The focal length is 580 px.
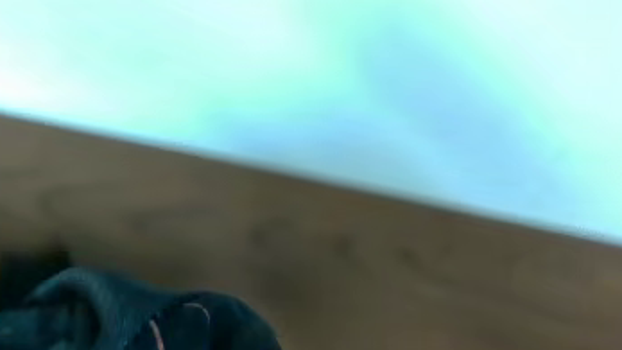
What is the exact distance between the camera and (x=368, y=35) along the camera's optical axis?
52.1 centimetres

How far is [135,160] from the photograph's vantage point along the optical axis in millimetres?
677

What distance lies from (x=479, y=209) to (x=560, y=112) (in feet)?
0.58

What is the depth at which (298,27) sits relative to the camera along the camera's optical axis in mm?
523

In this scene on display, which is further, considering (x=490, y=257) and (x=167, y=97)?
(x=490, y=257)

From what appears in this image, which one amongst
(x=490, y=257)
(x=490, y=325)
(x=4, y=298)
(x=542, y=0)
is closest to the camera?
(x=542, y=0)

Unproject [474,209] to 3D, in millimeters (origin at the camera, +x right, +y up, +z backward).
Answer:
(188, -41, -716)

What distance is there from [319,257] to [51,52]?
36.3 centimetres

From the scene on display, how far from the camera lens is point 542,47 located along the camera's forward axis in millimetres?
513

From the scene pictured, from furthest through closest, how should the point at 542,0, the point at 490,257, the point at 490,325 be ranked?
1. the point at 490,257
2. the point at 490,325
3. the point at 542,0

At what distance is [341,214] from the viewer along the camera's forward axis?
68.8cm

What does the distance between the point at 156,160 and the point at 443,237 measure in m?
0.35

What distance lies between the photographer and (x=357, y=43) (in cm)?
52.9

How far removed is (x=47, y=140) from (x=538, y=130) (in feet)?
1.76

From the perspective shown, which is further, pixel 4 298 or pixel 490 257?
pixel 490 257

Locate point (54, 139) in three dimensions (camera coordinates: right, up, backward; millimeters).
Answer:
(-311, 44, -672)

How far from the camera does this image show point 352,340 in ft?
1.99

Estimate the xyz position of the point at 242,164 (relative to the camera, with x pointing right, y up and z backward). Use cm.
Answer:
(-8.4, 1.3, -70.0)

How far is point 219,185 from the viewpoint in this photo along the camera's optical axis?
26.68 inches

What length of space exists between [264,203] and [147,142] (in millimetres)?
161

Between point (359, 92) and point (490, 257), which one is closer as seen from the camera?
point (359, 92)

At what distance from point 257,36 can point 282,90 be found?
0.235 ft

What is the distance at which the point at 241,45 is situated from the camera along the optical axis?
0.55 m
